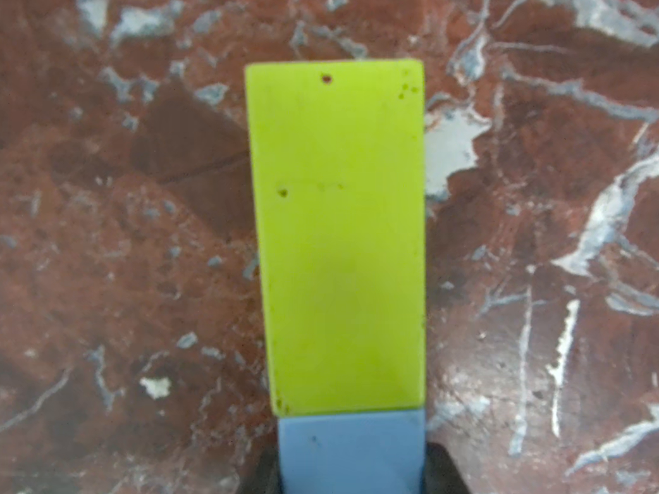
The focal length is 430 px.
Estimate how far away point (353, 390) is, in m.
0.080
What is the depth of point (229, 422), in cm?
9.7
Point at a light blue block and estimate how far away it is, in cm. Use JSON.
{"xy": [350, 458], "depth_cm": 8.2}
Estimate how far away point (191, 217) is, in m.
0.088
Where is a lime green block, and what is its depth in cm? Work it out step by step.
Position in the image: (332, 115)
Opposite edges: (334, 62), (342, 412)
Span in pixels = sqrt((342 - 334)**2 + (412 - 62)**2) = 350 px
Actual span ~ 5.9 cm
Distance from the camera = focal length * actual span / span in pixels = 430 * 5.9 / 350 = 7.2 cm
